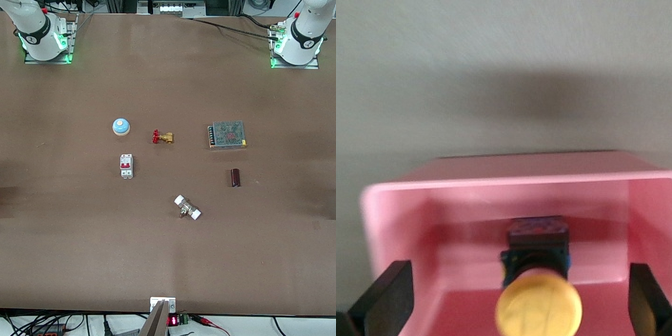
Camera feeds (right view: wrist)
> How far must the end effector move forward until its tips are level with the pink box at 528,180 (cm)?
~1.4 centimetres
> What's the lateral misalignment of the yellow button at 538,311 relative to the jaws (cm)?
right: 0.6 centimetres
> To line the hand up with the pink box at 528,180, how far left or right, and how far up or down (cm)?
right: 0.2 centimetres, up: 3.9 centimetres
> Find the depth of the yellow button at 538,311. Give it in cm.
~16.4 centimetres
